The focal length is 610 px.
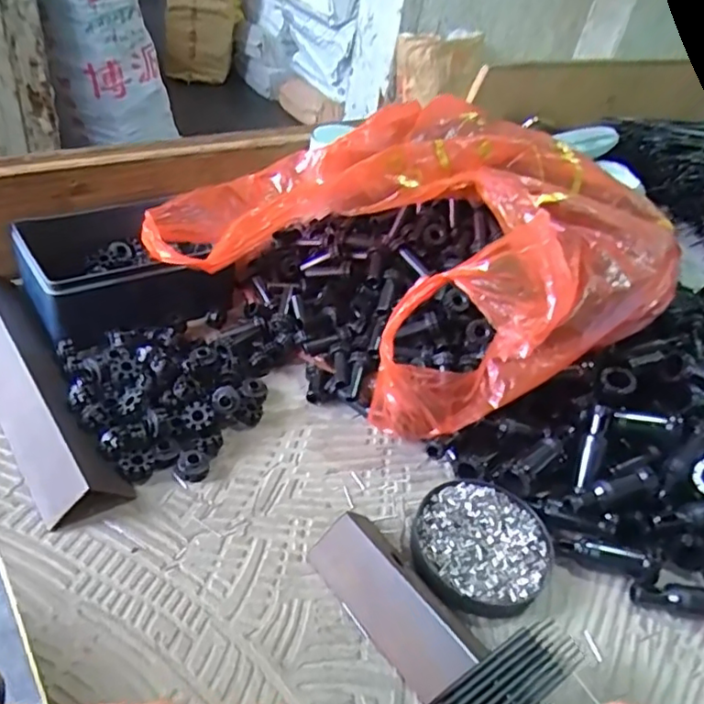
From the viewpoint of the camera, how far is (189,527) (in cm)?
36.2

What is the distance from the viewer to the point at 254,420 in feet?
1.404

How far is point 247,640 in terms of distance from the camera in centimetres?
31.8

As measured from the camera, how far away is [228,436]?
1.379ft

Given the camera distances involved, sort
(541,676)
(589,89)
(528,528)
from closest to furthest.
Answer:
(541,676), (528,528), (589,89)

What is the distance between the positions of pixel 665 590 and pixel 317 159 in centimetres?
39.7

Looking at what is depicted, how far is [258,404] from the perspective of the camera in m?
0.443

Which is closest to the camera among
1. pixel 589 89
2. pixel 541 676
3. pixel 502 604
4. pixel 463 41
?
pixel 541 676

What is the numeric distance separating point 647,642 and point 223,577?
24.9 cm

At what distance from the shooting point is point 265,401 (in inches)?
17.67

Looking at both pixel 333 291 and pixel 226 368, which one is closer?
pixel 226 368

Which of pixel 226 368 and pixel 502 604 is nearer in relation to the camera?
pixel 502 604

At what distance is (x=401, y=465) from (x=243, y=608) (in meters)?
0.146

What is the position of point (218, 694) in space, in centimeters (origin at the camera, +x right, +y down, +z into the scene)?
(-6.4, 16.5, 29.6)

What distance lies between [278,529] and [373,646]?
8.7cm

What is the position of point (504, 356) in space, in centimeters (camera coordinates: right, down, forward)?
(10.4, 0.3, 42.1)

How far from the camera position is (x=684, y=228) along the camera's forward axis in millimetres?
792

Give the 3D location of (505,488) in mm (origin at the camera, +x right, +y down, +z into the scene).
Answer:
(101, 89, 404)

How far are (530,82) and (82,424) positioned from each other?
62.3cm

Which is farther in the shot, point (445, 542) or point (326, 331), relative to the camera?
point (326, 331)

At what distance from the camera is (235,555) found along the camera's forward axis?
0.353 metres

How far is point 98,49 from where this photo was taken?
198.9 cm

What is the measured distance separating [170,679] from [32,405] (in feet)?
0.657
